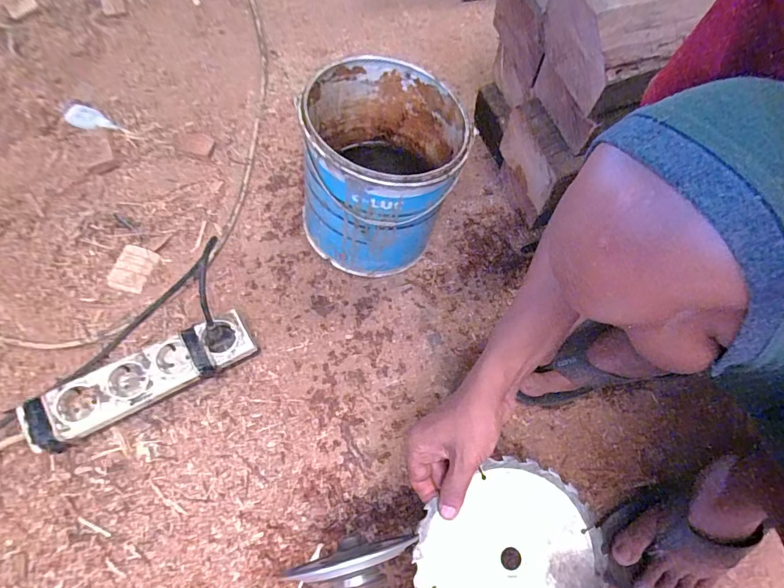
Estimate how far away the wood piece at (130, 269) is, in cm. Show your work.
Edges: (145, 248), (119, 292)
Actual size: about 7.0 cm
Apparent size = sqrt((145 - 119)^2 + (292 - 248)^2) = 51 px
Focal length: about 440 px
Depth = focal length * actual size / apparent size = 440 * 7.0 / 51 = 60.4 cm
